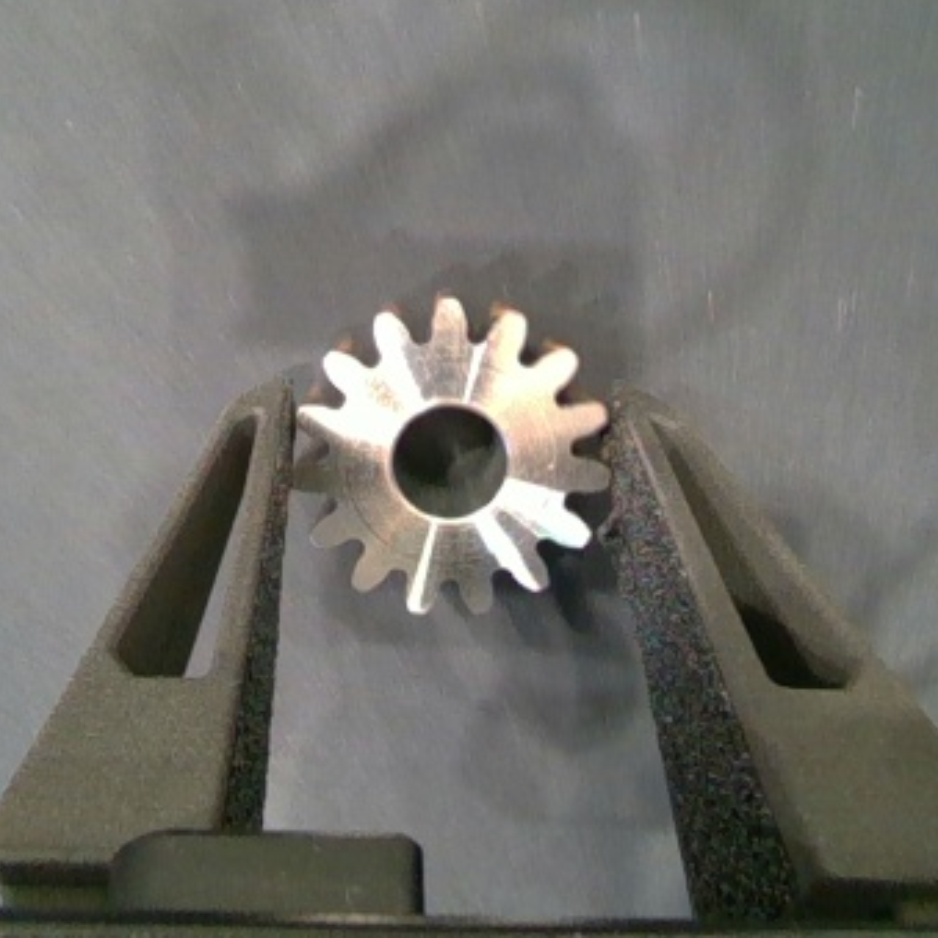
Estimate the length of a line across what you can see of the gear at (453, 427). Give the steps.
Actual size ≈ 4.1 cm
Edge pixels: (453, 300), (453, 585)
Size in the image = 585 - 300 = 285 px
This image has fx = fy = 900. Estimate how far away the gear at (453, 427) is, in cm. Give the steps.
Depth = focal length × actual size / size in the image = 900 × 4.1 / 285 = 12.9 cm
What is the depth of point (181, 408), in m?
0.144
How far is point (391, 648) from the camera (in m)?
0.154
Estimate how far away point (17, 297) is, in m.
0.141
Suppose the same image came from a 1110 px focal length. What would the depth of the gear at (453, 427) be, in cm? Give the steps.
Depth = focal length × actual size / size in the image = 1110 × 4.1 / 285 = 16.0 cm
